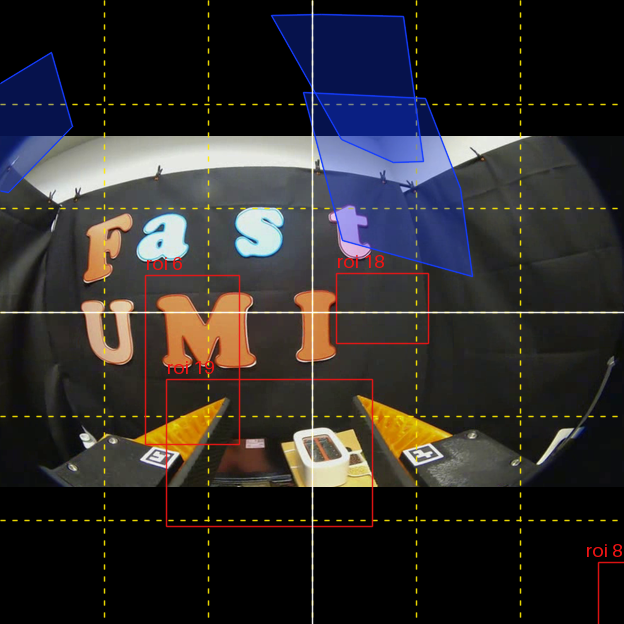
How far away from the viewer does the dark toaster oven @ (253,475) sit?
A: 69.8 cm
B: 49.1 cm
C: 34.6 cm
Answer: C: 34.6 cm
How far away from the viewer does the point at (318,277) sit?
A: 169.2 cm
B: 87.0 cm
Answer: B: 87.0 cm
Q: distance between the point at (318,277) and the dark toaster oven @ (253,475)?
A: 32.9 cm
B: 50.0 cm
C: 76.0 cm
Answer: C: 76.0 cm
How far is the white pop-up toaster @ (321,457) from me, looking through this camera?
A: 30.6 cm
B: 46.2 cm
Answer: B: 46.2 cm
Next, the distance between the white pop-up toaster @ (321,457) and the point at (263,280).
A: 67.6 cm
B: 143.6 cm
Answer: A: 67.6 cm
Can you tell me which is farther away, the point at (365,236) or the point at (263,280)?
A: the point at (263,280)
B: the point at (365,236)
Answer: B: the point at (365,236)
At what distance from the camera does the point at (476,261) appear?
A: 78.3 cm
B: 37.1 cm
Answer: A: 78.3 cm
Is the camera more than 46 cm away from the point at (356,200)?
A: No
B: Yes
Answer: B: Yes
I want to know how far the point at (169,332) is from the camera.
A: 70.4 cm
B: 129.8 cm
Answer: A: 70.4 cm
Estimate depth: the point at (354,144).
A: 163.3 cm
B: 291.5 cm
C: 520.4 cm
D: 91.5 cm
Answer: A: 163.3 cm
